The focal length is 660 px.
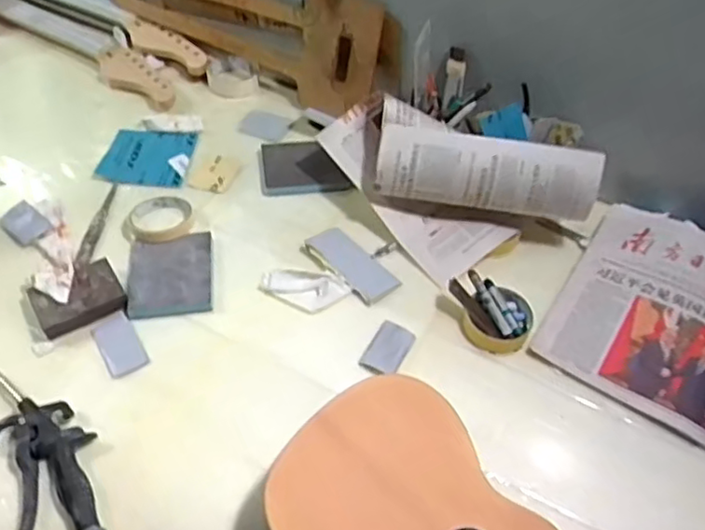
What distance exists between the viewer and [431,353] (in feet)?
2.451

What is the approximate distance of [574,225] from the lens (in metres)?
0.811

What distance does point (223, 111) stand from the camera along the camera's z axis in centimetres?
103.2

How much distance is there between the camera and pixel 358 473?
1.926ft

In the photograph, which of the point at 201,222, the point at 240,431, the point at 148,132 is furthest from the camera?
the point at 148,132

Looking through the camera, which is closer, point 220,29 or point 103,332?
point 103,332

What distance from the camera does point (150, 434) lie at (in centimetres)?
68.3

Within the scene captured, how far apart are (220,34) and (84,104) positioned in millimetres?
243

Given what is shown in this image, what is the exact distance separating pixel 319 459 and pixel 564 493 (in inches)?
9.47

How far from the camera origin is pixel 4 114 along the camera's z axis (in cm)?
102.3

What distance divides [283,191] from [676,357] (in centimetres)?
53.1

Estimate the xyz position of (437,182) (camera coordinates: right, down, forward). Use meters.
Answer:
(0.106, -0.103, 0.816)

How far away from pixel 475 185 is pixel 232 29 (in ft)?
1.665

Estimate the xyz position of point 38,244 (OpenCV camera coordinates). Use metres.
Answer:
(-0.398, -0.027, 0.832)

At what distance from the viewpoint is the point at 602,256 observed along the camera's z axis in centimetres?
78.5

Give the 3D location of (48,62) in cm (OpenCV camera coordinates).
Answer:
(-50.2, -33.3, 108.3)

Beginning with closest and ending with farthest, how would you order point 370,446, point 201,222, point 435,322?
point 370,446
point 435,322
point 201,222

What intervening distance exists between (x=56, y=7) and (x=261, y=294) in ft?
2.381

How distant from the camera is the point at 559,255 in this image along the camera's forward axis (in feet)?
2.817

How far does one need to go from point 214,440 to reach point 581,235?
499 mm

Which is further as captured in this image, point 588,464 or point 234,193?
point 234,193

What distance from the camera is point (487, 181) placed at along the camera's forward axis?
790 millimetres

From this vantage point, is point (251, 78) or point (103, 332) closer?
point (103, 332)
